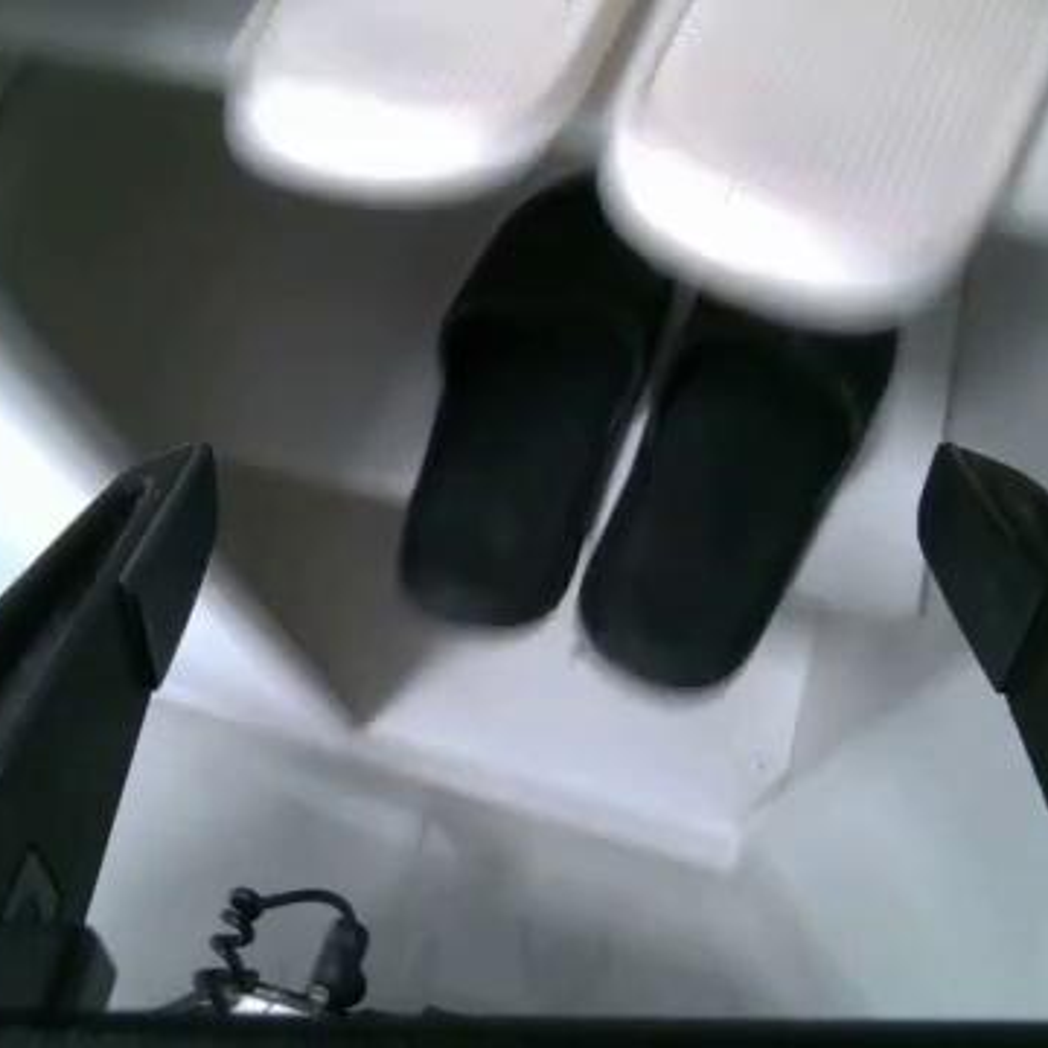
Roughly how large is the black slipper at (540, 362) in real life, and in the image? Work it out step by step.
Real span ≈ 20.9 cm
Edge pixels: (454, 622), (596, 196)
Span in the image = √((596 - 454)² + (622 - 196)²) = 449 px
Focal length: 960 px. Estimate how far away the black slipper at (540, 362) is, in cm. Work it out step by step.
Distance from the camera = focal length · real span / span in the image = 960 · 20.9 / 449 = 44.7 cm
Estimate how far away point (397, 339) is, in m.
0.466
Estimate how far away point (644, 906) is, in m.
0.739
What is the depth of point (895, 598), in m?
0.406
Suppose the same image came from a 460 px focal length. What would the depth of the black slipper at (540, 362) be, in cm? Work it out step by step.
Distance from the camera = focal length · real span / span in the image = 460 · 20.9 / 449 = 21.4 cm
